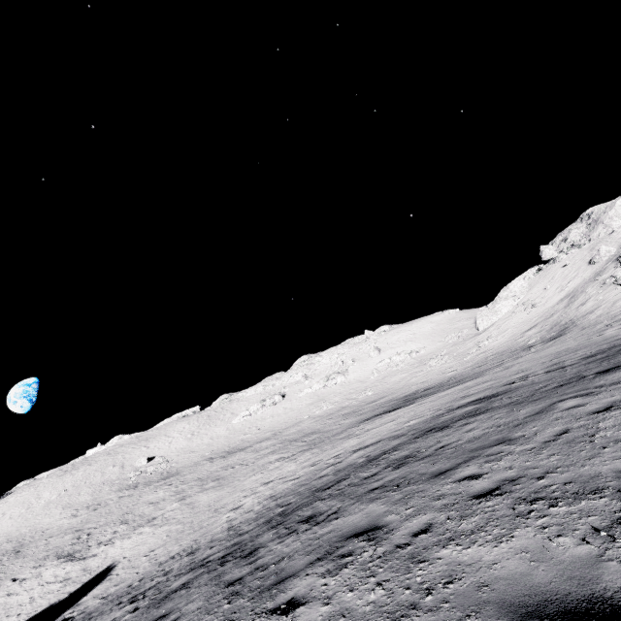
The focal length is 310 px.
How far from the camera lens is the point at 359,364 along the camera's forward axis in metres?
72.5

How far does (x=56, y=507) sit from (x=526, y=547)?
69260 millimetres

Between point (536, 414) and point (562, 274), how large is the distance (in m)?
53.9

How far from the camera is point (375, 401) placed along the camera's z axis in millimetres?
47531

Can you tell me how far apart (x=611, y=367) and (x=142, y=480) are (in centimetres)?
6151

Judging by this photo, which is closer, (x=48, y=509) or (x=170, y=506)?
(x=170, y=506)

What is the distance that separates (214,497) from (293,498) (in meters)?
19.8

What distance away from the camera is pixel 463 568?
12.2 ft

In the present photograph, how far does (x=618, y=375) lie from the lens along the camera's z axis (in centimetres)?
949

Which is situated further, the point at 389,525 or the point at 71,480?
the point at 71,480

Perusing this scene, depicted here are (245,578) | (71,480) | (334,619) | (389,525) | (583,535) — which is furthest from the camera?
(71,480)

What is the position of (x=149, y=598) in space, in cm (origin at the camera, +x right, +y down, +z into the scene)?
(-574, 1029, 1110)

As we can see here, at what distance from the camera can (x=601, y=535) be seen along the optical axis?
10.5 ft

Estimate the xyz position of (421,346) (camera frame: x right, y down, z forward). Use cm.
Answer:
(2341, 767, 6544)

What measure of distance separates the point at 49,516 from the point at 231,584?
6112cm

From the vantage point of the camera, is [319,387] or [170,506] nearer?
[170,506]

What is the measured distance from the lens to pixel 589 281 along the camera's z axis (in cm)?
4094

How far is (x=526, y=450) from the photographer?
656 cm

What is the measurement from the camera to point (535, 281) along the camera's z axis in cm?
5706

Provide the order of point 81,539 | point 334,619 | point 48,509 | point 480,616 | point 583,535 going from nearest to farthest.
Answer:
point 480,616 → point 583,535 → point 334,619 → point 81,539 → point 48,509

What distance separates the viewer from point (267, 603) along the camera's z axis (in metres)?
4.98

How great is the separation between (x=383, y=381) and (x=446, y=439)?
48.9 metres

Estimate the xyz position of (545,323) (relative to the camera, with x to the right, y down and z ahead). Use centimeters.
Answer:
(3112, 173, 4106)
